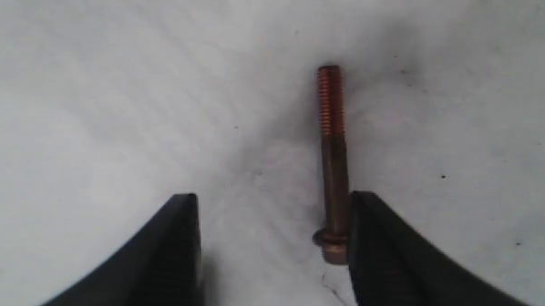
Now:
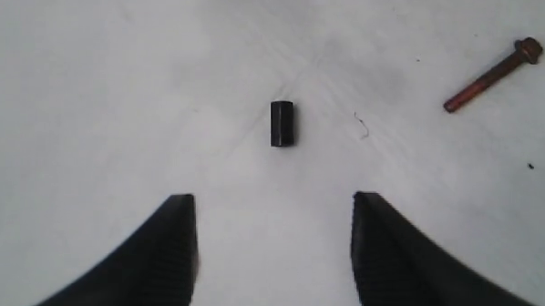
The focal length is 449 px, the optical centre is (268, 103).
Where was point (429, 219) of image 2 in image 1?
out of view
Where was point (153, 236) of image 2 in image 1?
on the gripper
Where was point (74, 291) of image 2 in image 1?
on the gripper
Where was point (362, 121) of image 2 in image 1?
[331, 283]
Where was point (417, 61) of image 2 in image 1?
[429, 176]
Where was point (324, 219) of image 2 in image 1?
out of view
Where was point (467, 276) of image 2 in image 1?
on the gripper
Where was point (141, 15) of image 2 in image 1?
out of view
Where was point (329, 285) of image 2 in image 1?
out of view
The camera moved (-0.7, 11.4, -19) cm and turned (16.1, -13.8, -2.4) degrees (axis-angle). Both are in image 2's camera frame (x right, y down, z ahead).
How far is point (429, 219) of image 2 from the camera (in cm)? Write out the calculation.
Same point in image 1: out of view, so can't triangulate
Depth by eye ≈ 32.1 cm
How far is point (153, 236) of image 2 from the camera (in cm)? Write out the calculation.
Same point in image 1: it moves with the camera, so can't triangulate
Depth by eye ≈ 9.2 cm
